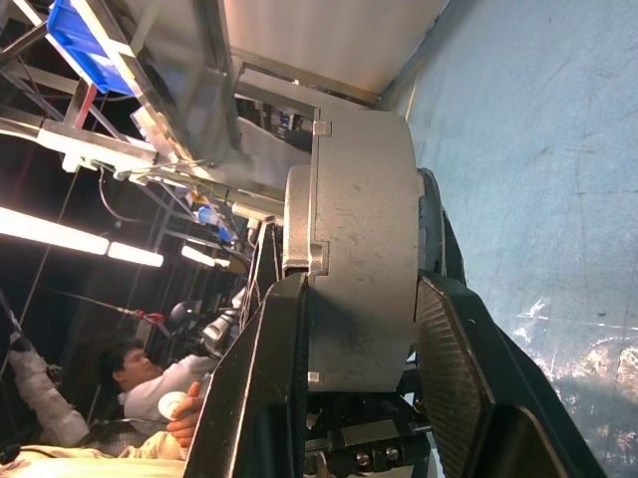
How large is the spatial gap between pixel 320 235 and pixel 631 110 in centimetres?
20.8

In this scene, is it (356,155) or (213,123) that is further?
(213,123)

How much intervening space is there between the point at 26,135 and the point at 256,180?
0.473 m

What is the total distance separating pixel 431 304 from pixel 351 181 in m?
0.035

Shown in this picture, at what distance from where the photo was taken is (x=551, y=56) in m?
0.291

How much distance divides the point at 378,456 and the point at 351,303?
5.8 cm

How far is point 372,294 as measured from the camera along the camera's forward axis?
0.090 metres

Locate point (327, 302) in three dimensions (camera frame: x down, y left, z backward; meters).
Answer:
(0.014, -0.003, -0.090)

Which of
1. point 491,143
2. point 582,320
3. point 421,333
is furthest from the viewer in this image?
point 491,143

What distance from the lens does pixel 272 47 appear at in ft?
3.010

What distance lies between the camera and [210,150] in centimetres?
87.4

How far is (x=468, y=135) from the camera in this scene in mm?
407

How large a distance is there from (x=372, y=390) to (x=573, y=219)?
185 mm

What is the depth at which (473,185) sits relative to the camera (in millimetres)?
359

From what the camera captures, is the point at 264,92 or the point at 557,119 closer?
the point at 557,119

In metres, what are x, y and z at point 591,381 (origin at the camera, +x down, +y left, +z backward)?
(0.065, -0.128, -0.180)

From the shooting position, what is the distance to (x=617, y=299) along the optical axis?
180 millimetres

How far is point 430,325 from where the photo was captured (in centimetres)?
8.3

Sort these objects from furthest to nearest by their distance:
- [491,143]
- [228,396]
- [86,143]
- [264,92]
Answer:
[264,92] → [86,143] → [491,143] → [228,396]

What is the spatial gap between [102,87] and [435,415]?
2.229ft

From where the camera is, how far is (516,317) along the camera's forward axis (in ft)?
0.799

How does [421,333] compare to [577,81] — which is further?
[577,81]

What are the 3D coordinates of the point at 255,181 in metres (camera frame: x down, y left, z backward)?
(-0.137, 0.133, -0.916)
